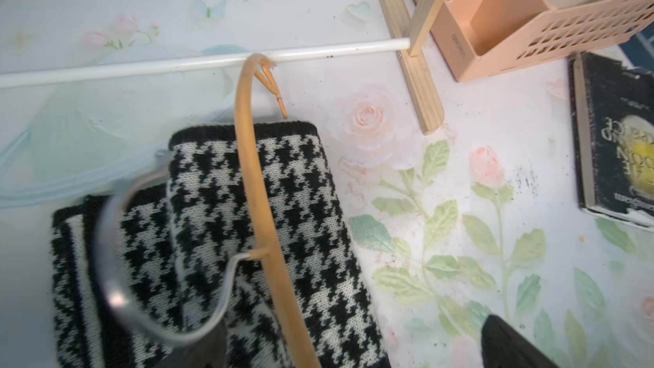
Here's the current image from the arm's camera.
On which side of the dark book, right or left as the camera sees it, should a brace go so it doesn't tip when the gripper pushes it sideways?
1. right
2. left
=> 1.
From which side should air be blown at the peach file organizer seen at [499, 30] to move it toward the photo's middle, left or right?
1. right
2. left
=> 1.
